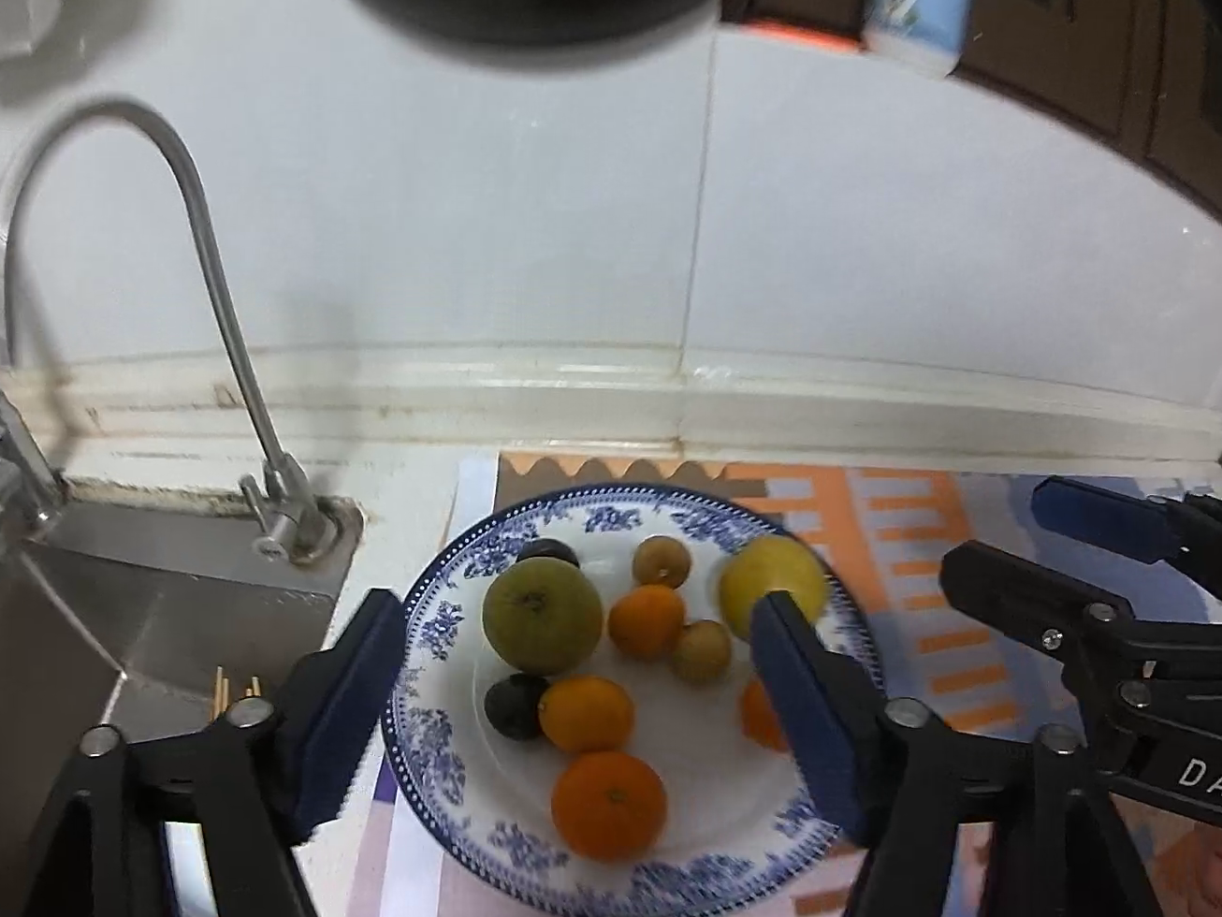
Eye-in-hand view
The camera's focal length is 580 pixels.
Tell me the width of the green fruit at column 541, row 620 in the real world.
Measured across, the green fruit at column 541, row 620 comes to 48 mm.
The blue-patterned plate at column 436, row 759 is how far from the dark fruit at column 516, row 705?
The estimated distance from the blue-patterned plate at column 436, row 759 to the dark fruit at column 516, row 705 is 39 mm.
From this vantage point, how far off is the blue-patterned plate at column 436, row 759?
The camera sees the blue-patterned plate at column 436, row 759 at a depth of 195 mm.
